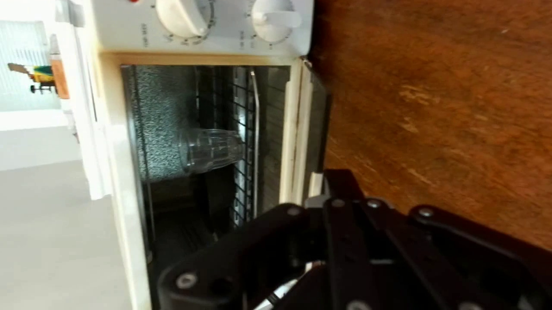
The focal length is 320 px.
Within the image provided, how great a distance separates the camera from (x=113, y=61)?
0.736 ft

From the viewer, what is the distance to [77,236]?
1.596 m

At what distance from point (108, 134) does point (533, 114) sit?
28.0cm

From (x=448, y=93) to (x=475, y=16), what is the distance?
48 millimetres

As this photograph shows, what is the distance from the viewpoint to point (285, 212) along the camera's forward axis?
118 mm

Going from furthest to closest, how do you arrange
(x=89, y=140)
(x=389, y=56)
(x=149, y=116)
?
(x=89, y=140) → (x=149, y=116) → (x=389, y=56)

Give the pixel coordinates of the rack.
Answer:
[241, 180]

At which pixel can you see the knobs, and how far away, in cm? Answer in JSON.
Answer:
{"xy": [183, 17], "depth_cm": 22.7}

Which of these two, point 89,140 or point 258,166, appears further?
point 89,140

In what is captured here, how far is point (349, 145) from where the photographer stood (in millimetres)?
297

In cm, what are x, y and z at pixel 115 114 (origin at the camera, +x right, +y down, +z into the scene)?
(-11.9, -3.0, 23.1)

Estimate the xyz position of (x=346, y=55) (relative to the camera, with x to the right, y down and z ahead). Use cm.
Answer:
(6.2, -9.2, 28.7)

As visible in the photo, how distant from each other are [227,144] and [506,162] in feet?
0.835

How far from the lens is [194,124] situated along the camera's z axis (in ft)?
1.646

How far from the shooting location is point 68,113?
67.49 inches

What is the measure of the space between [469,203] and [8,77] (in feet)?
7.512

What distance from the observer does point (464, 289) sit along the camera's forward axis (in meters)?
0.074

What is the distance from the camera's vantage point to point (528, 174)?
0.180m

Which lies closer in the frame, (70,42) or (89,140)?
(70,42)
